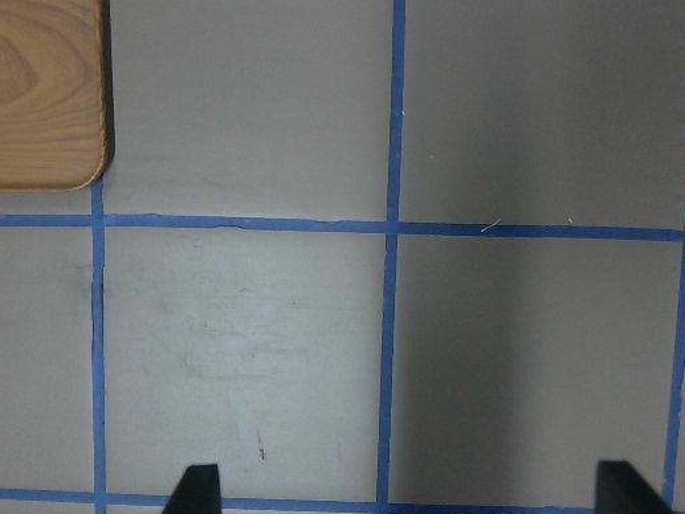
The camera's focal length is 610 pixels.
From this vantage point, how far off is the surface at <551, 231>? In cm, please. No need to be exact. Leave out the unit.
49
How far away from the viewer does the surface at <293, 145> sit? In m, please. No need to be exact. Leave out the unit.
0.49
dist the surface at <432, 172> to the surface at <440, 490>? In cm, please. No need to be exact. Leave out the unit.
27
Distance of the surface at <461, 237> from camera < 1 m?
Yep.
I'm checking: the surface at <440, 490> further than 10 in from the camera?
Yep.
